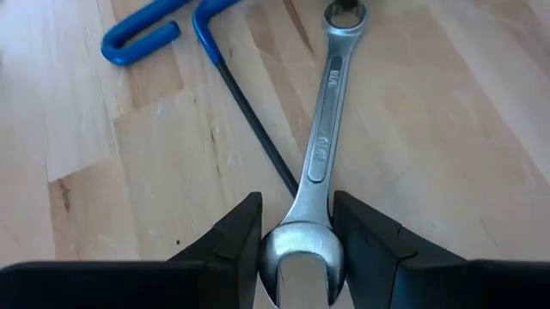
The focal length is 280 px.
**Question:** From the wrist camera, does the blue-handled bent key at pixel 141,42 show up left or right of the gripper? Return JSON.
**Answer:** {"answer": "left"}

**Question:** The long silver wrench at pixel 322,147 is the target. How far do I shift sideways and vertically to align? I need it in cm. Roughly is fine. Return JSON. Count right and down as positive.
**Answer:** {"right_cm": 1, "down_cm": -2}

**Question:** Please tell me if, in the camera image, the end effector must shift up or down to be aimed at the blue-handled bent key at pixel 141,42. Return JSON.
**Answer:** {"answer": "up"}

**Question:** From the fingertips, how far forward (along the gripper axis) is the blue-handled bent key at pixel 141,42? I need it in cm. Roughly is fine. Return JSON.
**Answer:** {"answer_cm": 7}

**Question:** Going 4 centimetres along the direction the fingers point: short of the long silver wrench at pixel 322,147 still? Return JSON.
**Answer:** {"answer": false}

